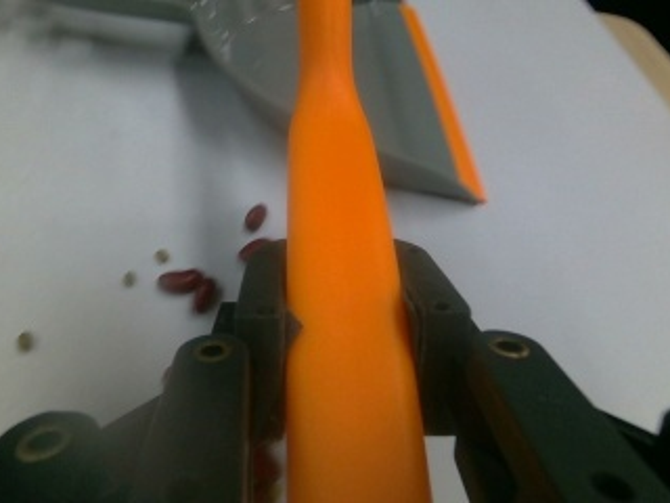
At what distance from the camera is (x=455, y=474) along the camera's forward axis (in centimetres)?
15.5

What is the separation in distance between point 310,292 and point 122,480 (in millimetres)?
42

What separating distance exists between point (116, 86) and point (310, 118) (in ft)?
0.552

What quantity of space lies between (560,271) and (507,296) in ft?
0.120

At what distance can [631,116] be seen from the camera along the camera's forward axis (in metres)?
0.327

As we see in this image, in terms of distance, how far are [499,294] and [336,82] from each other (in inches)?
5.65

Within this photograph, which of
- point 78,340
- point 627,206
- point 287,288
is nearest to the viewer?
point 287,288

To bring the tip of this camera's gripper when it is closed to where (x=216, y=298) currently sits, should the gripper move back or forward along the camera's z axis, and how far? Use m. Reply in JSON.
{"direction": "forward", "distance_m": 0.054}

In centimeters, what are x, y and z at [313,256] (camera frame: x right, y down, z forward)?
(-0.4, 0.1, 8.7)

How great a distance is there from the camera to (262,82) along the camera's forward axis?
0.244 m

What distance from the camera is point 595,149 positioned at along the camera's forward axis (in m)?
0.293

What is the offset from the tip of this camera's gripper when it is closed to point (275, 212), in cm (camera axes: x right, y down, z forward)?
(-2.5, -2.3, 8.5)

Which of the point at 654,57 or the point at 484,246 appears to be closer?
the point at 484,246

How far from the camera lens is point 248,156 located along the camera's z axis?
21.3 cm

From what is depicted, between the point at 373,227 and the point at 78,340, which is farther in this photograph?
the point at 78,340

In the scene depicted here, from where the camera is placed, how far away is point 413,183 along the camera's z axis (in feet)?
0.720

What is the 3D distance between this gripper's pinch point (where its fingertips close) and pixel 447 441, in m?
0.085

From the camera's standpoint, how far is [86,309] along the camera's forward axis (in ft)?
0.496

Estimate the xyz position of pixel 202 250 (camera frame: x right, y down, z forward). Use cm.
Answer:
(-5.3, 0.0, 17.7)

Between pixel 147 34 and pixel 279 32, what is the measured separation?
0.077 meters

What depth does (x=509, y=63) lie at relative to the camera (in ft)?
1.078

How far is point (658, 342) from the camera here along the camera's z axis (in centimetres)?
21.5

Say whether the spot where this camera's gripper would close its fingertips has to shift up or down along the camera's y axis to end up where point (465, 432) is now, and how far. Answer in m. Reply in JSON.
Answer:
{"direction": "down", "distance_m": 0.022}

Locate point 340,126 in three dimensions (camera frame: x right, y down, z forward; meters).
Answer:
(0.001, -0.025, 0.093)

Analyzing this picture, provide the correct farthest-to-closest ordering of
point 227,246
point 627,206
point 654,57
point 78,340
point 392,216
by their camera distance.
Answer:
point 654,57
point 627,206
point 392,216
point 227,246
point 78,340

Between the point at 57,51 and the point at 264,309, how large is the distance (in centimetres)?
22.0

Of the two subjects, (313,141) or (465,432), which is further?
(313,141)
